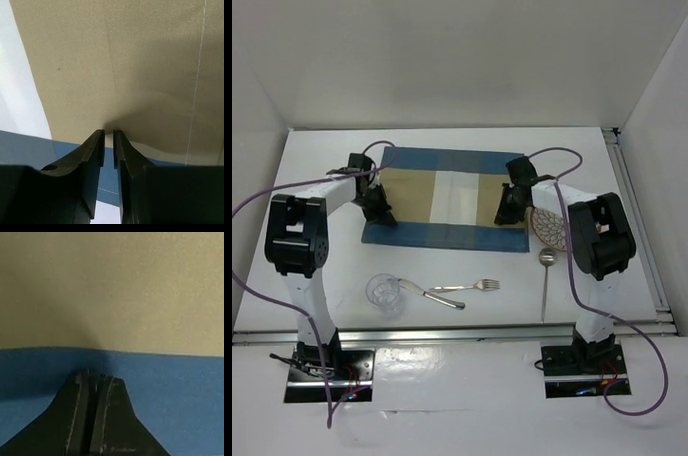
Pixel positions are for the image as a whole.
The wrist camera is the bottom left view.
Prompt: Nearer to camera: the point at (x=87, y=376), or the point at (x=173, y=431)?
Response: the point at (x=87, y=376)

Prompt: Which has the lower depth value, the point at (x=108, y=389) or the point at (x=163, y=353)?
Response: the point at (x=108, y=389)

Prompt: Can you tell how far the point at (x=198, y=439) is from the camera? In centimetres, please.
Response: 20.1 centimeters

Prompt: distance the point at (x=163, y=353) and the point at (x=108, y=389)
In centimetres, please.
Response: 3.4 centimeters

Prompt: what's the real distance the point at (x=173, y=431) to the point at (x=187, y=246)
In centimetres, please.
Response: 8.7 centimeters

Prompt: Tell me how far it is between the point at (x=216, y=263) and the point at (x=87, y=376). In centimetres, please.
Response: 5.3 centimeters

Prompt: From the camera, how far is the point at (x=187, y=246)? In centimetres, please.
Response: 12.9 centimeters

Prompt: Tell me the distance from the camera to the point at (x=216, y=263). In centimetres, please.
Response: 13.8 centimeters

